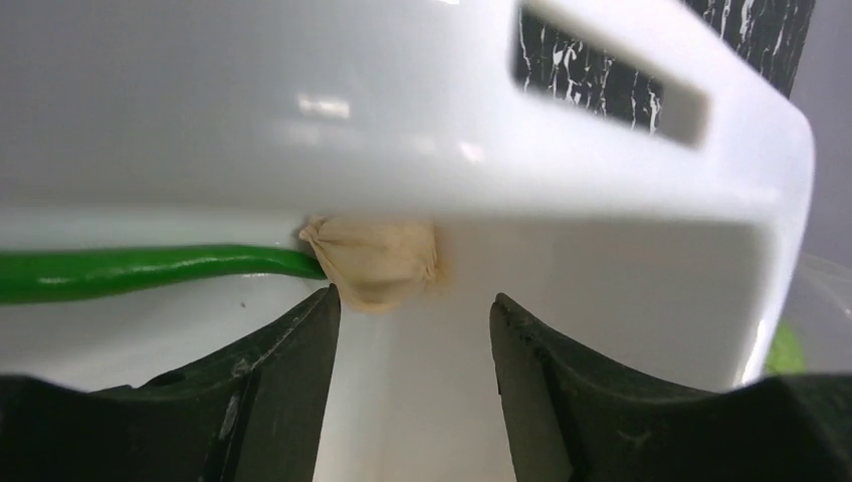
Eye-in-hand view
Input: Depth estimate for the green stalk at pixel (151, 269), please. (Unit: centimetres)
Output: 13.9
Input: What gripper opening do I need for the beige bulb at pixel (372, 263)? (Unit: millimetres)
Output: 36
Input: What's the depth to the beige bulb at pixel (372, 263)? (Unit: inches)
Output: 6.3
